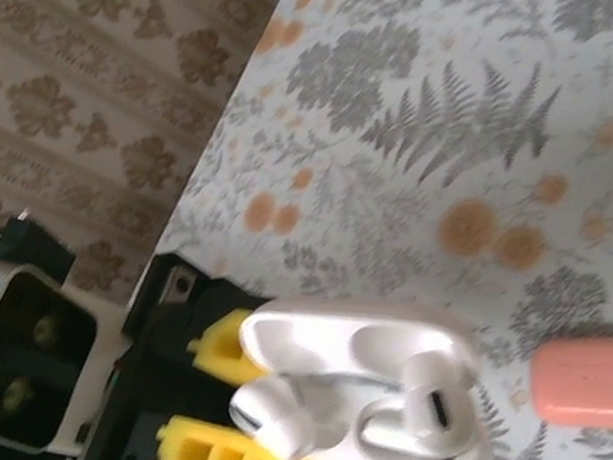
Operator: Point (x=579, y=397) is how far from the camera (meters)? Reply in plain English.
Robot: The depth is 0.29 m.
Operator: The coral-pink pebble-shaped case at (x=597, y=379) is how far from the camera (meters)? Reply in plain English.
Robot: The depth is 0.29 m.
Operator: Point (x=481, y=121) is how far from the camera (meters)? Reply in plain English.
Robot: The depth is 0.42 m.
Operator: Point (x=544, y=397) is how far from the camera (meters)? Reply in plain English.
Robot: The depth is 0.30 m.
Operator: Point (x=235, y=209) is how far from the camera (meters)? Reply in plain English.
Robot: The depth is 0.58 m.
